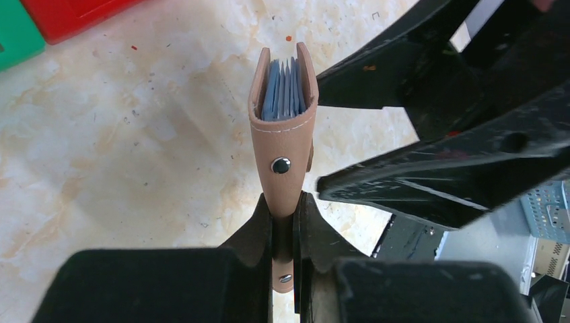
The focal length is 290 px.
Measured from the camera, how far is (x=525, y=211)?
0.70 metres

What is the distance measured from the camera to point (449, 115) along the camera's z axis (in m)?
0.16

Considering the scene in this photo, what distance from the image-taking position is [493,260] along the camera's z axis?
56.4 cm

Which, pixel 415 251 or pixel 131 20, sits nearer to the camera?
pixel 131 20

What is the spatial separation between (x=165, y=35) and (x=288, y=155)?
6.08 inches

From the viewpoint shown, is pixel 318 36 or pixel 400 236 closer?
pixel 318 36

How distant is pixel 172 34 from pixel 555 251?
3327 mm

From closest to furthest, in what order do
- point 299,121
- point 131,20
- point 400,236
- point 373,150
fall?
point 299,121 < point 131,20 < point 373,150 < point 400,236

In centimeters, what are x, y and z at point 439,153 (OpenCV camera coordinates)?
(6.4, -0.3, 11.8)

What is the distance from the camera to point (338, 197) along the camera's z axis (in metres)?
0.14

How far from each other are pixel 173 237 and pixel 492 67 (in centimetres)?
20.9

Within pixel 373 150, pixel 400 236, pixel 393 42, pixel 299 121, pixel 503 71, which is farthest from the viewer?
pixel 400 236

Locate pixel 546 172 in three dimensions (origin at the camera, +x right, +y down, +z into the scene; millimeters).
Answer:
(103, 4, 111)

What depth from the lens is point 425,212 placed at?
152mm

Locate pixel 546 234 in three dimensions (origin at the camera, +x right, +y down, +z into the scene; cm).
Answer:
(64.1, 17.8, 69.4)

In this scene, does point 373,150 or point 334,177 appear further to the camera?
point 373,150

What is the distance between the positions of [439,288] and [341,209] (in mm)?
275

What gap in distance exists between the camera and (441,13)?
0.14m

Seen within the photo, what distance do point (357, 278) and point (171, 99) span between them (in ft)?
0.63

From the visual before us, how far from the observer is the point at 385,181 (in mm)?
134

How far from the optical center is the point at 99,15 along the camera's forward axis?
5.71 inches

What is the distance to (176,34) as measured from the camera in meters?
0.20

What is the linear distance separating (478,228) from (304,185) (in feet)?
1.42
